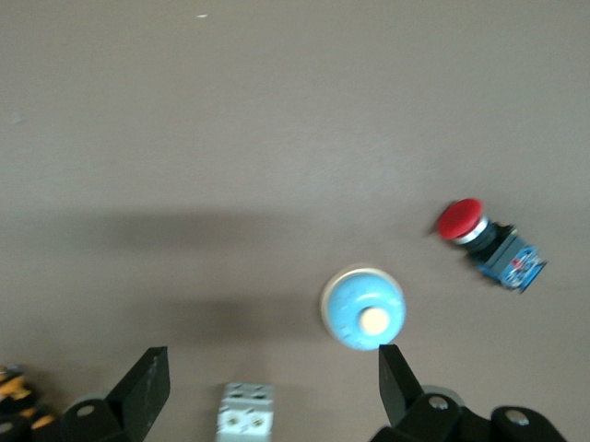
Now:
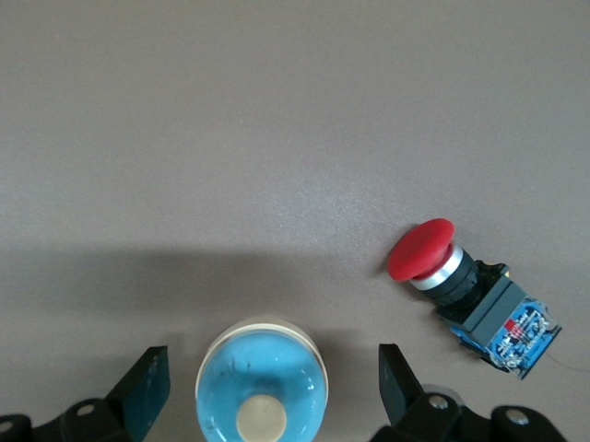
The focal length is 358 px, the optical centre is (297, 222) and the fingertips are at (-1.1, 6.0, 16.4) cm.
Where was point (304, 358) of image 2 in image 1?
[391, 287]
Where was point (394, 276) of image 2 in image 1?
[443, 236]
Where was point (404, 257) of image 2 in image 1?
[450, 224]
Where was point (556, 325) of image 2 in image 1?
[544, 260]
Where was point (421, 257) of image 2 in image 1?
[462, 224]
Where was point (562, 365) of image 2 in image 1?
[547, 283]
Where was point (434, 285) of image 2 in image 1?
[469, 241]
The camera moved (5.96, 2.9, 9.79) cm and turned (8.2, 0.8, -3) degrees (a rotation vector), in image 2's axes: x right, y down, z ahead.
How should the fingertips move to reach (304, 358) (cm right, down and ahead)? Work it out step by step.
Match in image 1: (391, 287)
Lens distortion: small
With the camera's turn undone = (391, 287) rotated by (-8.2, -0.8, 3) degrees = (384, 346)
Disparity in x = 384 − 304 = 80 px
Pixels from centre = 384 − 297 = 87 px
Depth = (focal length × move right − pixels from centre × move ahead) / disparity = (358 × 5.96 − 87 × 9.79) / 80 = (2133.68 − 851.73) / 80 = 1281.95 / 80 = 16.0 cm
Right of the camera = (x − centre x) × depth / focal length = (304 − 297) × 16.0 / 358 = 0.3 cm
Down from the camera = (y − centre y) × depth / focal length = (358 − 222) × 16.0 / 358 = 6.1 cm
From the fingertips = (right, down, depth) − fingertips = (0.3, 6.1, 16.0) − (-1.1, 6.0, 16.4) = (1.4, 0.1, -0.4) cm
Is that point where the fingertips would close? yes
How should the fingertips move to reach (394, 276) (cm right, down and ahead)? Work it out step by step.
Match in image 1: (443, 236)
Lens distortion: small
With the camera's turn undone = (443, 236) rotated by (-8.2, -0.8, 3) degrees = (437, 295)
Disparity in x = 437 − 394 = 43 px
Pixels from centre = 437 − 297 = 140 px
Depth = (focal length × move right − pixels from centre × move ahead) / disparity = (358 × 5.96 − 140 × 9.79) / 43 = (2133.68 − 1370.6) / 43 = 763.08 / 43 = 17.7 cm
Right of the camera = (x − centre x) × depth / focal length = (394 − 297) × 17.7 / 358 = 4.8 cm
Down from the camera = (y − centre y) × depth / focal length = (276 − 222) × 17.7 / 358 = 2.7 cm
From the fingertips = (right, down, depth) − fingertips = (4.8, 2.7, 17.7) − (-1.1, 6.0, 16.4) = (5.9, -3.3, 1.3) cm
Is that point where the fingertips would close? no
